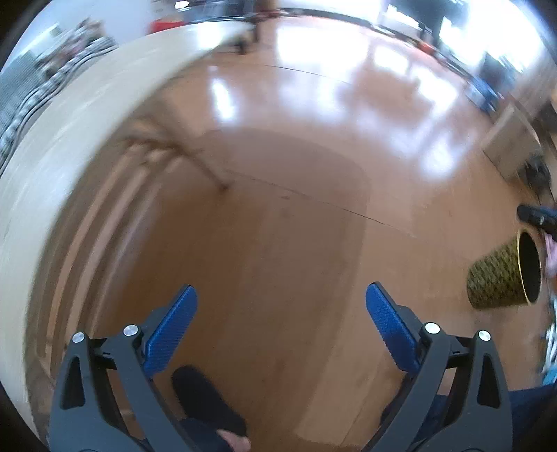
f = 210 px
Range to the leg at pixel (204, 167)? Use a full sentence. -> The range from the camera to the leg at pixel (204, 167) is 480 mm.
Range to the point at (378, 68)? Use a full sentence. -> The range from the camera to the point at (378, 68) is 1063 mm.
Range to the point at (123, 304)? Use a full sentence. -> The range from the camera to the point at (123, 304) is 474 mm.
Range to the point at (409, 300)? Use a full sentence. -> The range from the camera to the point at (409, 300) is 500 mm.
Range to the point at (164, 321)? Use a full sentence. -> The range from the camera to the point at (164, 321) is 77 mm.
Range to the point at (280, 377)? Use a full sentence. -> The range from the camera to the point at (280, 377) is 426 mm.
